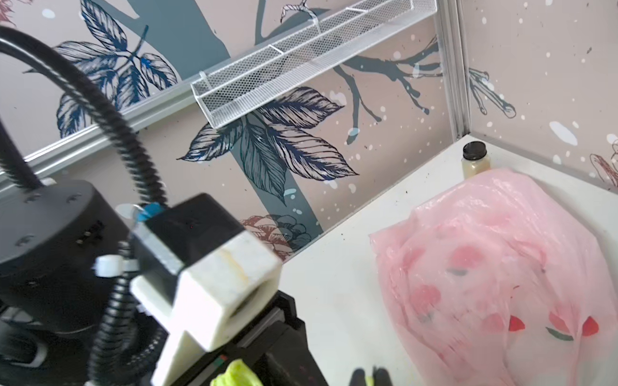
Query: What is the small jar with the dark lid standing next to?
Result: The jar is standing on the white surface next to the pink plastic bag.
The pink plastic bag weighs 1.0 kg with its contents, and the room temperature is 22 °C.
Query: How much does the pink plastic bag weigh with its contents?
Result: 1.0 kg
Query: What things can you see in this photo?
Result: Pink plastic bag, small jar with dark lid, white mesh rack, patterned wall, white table, robot parts with black cable
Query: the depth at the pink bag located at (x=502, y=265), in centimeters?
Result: 47.8
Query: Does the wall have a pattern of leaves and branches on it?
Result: Yes, it does.
